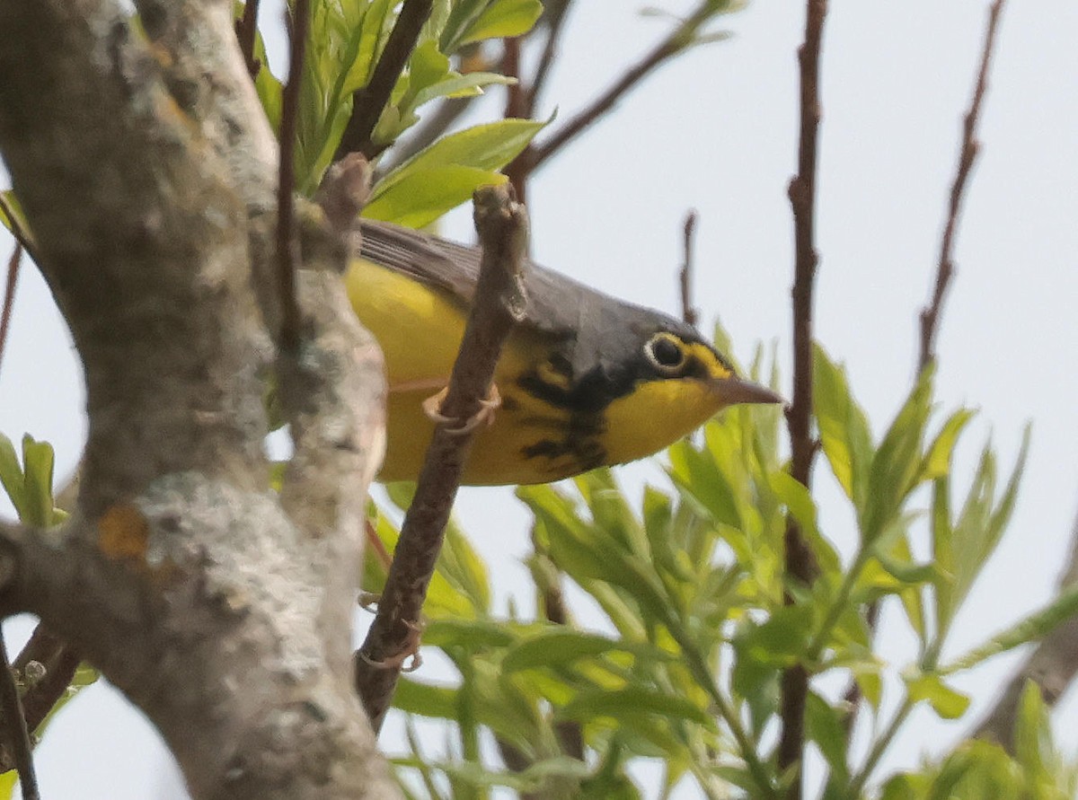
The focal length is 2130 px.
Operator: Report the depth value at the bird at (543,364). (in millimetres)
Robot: 377 mm
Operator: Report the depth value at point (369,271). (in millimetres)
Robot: 389 mm
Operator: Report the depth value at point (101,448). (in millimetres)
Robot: 207 mm
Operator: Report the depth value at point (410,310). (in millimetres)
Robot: 380 mm
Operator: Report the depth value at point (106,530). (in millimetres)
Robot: 204 mm
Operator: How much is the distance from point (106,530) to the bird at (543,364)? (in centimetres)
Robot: 17.9 cm
